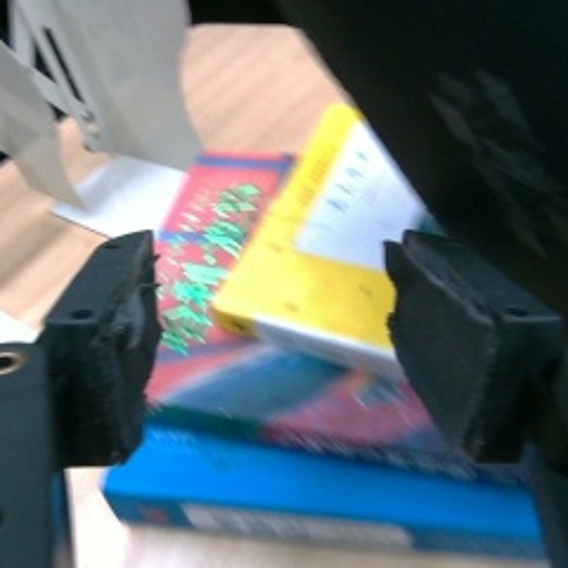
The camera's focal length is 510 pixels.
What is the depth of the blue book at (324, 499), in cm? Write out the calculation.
Real size ~ 3.2 cm
Endpoints: (320, 539), (330, 457)
Size in the image = sqrt((330 - 320)**2 + (539 - 457)**2) = 83 px
Depth = focal length * real size / size in the image = 510 * 3.2 / 83 = 19.7 cm
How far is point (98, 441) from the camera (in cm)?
8.3
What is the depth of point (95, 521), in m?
0.23
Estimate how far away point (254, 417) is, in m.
0.20
